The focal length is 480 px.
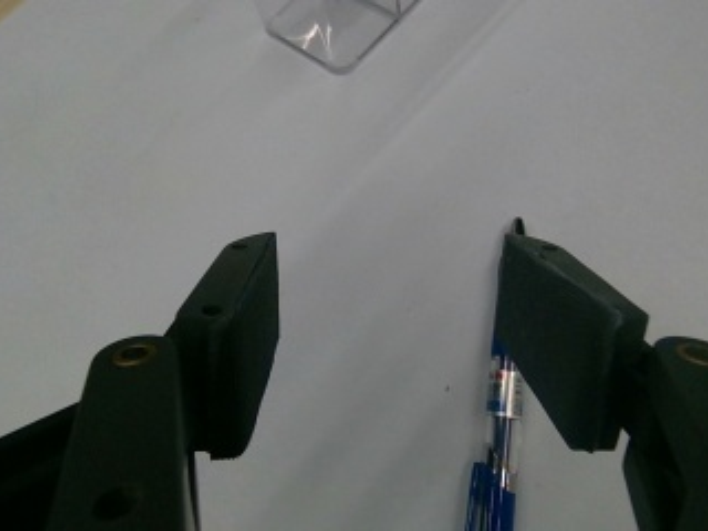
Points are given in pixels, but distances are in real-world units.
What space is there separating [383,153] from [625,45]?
0.398 ft

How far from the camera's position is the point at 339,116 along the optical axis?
226 millimetres

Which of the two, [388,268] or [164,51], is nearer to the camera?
[388,268]

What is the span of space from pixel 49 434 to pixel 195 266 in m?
0.15

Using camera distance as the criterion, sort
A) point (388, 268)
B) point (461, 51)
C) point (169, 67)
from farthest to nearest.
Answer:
point (169, 67) → point (461, 51) → point (388, 268)

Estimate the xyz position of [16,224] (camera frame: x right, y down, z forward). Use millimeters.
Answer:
(-164, -20, 233)

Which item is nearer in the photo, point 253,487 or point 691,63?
point 253,487

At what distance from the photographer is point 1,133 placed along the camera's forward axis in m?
0.26

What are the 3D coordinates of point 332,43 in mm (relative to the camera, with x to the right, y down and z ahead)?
(-11, -113, 243)

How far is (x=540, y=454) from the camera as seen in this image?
0.16 metres

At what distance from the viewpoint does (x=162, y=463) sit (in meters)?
0.05

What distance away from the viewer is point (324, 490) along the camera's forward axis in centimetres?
17.0

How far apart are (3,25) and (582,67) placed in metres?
0.33

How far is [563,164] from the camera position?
20.0 centimetres

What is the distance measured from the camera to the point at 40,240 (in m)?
0.23

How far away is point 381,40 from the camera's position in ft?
0.78

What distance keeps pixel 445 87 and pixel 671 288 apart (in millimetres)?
127

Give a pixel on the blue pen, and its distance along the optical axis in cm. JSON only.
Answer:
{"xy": [496, 441], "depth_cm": 16.0}
